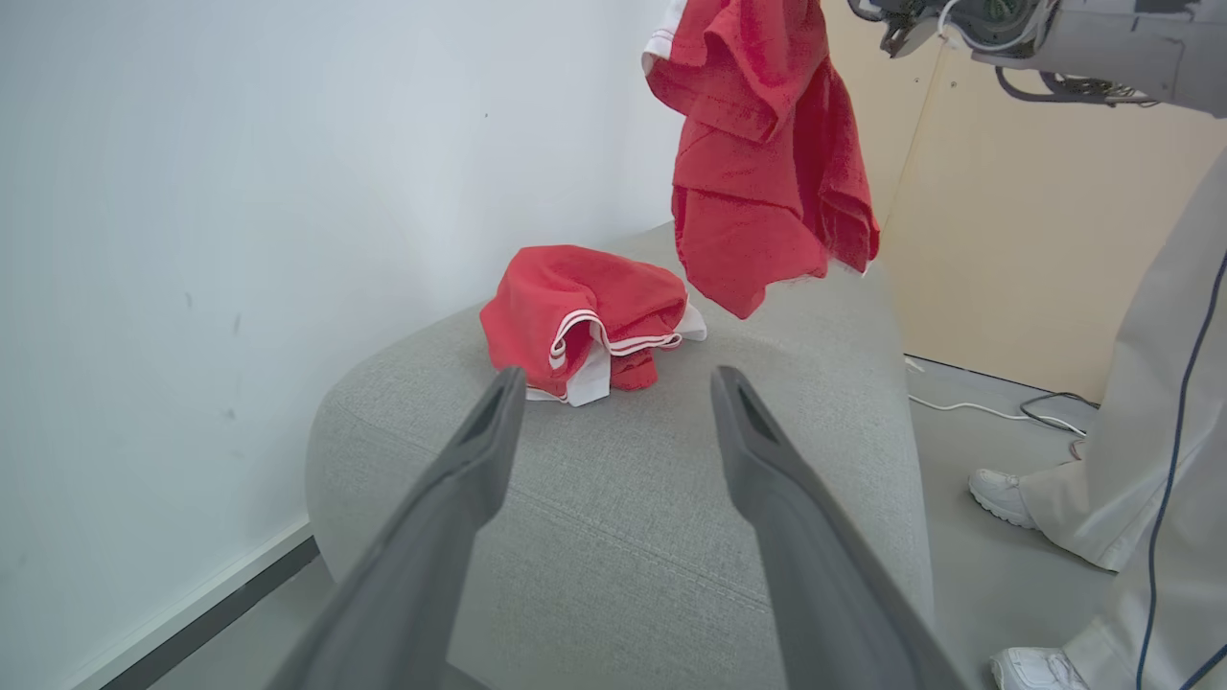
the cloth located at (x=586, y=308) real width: 183 millimeters.
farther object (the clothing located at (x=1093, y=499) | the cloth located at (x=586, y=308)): The clothing.
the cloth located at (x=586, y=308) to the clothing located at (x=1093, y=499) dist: 871 millimeters.
